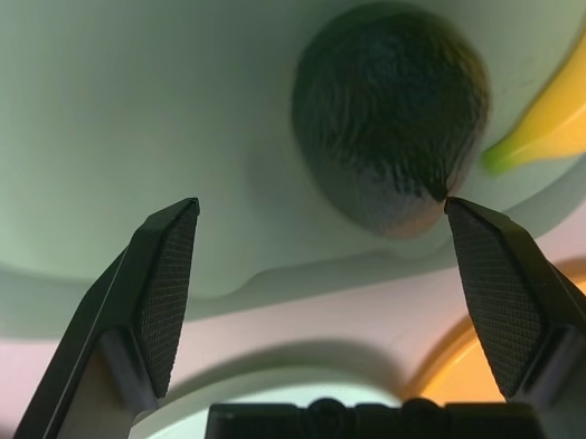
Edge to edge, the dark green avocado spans 6.6 centimeters.
